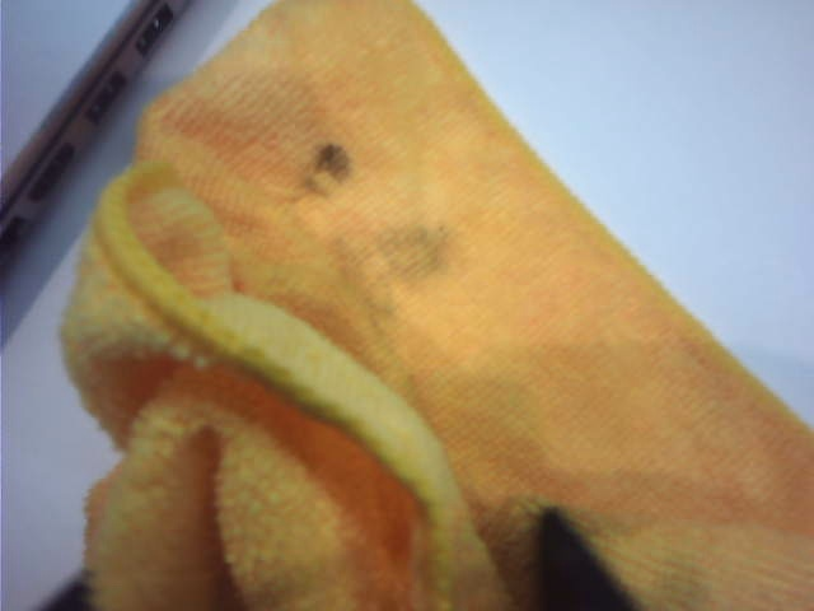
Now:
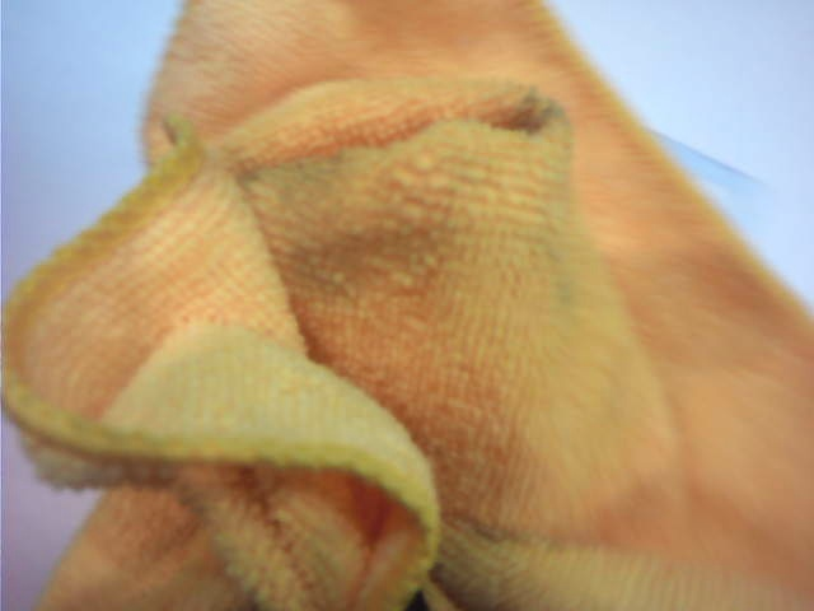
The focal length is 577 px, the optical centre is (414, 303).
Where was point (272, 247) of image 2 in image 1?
moved
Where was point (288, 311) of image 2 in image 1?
moved
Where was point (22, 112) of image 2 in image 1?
out of view
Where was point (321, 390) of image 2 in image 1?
moved
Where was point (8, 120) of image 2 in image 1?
out of view
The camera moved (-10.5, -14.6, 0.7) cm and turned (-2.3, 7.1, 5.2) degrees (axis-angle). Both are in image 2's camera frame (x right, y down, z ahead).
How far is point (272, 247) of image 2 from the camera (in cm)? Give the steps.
In image 1: it moved, so can't triangulate
Depth by eye ≈ 9.0 cm
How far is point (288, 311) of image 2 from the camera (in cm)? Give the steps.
In image 1: it moved, so can't triangulate
Depth by eye ≈ 8.7 cm
